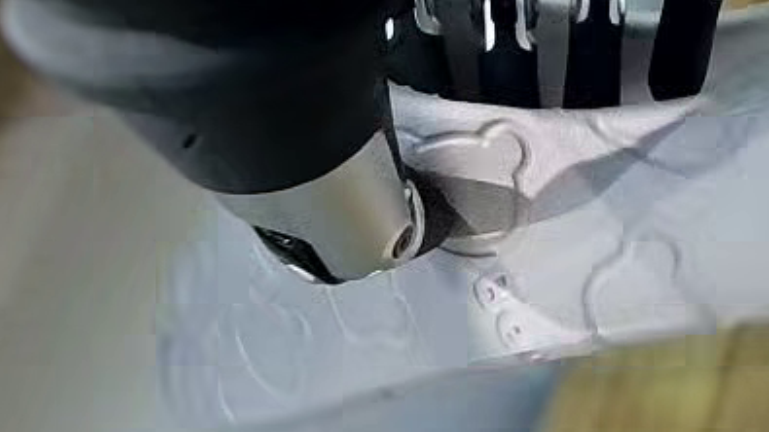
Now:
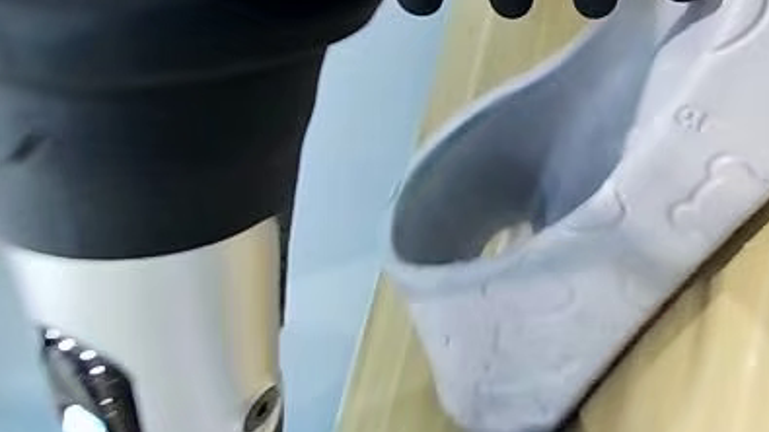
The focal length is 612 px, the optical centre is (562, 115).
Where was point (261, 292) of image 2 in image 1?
on the gripper
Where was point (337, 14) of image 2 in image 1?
on the gripper
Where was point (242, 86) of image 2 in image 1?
on the gripper
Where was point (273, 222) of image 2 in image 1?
on the gripper
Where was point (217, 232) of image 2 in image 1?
on the gripper
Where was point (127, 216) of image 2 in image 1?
on the gripper
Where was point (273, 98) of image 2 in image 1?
on the gripper
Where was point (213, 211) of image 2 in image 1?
on the gripper
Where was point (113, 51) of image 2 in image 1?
on the gripper
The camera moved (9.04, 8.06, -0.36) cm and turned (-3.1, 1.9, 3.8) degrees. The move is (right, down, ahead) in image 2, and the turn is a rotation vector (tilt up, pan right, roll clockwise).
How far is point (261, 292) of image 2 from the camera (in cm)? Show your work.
In image 1: it moves with the camera, so can't triangulate
Depth ≈ 7.0 cm
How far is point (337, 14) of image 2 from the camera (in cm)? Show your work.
In image 1: it moves with the camera, so can't triangulate
Depth ≈ 5.8 cm
